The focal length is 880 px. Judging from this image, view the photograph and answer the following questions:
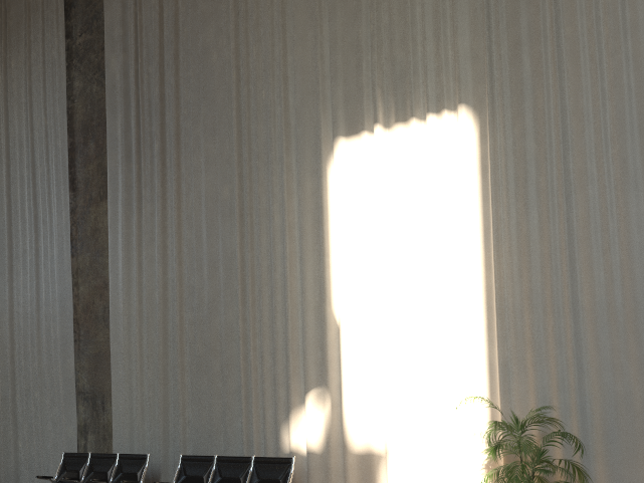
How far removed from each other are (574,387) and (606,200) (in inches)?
69.0

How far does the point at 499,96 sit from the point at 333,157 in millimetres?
2147

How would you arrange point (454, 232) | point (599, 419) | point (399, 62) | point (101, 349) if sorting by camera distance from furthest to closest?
1. point (101, 349)
2. point (399, 62)
3. point (454, 232)
4. point (599, 419)

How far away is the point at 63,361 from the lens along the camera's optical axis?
43.4ft

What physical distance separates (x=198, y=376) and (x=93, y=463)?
1.85 meters

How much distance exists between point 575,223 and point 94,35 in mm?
8332

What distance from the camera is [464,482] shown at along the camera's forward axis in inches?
351

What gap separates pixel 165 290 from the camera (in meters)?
12.0

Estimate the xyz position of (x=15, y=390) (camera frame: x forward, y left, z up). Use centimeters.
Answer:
(1398, 498, -239)

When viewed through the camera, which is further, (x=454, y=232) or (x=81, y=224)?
(x=81, y=224)

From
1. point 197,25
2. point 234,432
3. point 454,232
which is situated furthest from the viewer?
point 197,25

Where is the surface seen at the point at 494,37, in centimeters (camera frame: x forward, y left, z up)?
(941, -174, 203)

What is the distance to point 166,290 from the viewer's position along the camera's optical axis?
12022 millimetres

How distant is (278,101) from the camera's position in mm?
11128

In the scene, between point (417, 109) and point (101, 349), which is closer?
point (417, 109)

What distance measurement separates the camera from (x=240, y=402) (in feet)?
36.1

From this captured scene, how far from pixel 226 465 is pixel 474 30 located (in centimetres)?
542

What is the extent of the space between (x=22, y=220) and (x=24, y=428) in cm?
336

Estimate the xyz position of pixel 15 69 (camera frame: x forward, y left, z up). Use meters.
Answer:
(14.74, 4.99, 2.77)

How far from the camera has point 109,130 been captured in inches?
515

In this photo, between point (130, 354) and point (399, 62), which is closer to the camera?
point (399, 62)

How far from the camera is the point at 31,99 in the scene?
14.4 m

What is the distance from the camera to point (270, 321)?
10.8 metres
